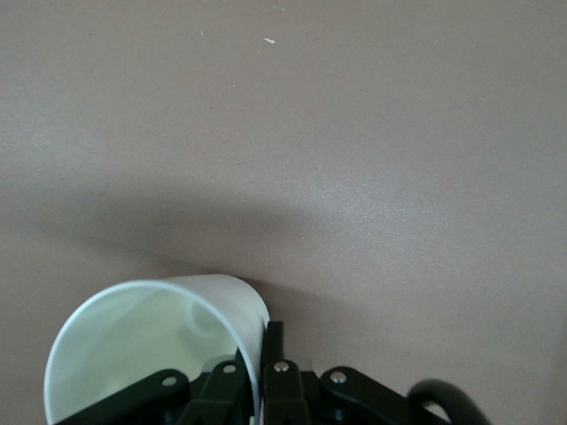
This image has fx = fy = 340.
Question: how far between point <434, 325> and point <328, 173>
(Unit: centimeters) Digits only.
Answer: 10.4

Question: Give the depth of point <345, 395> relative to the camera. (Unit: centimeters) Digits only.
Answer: 10.0

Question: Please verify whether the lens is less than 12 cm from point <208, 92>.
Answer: No

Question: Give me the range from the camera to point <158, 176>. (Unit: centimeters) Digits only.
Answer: 19.3

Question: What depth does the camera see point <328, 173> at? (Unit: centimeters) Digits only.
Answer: 19.3

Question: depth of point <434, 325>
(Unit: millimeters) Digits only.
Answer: 191

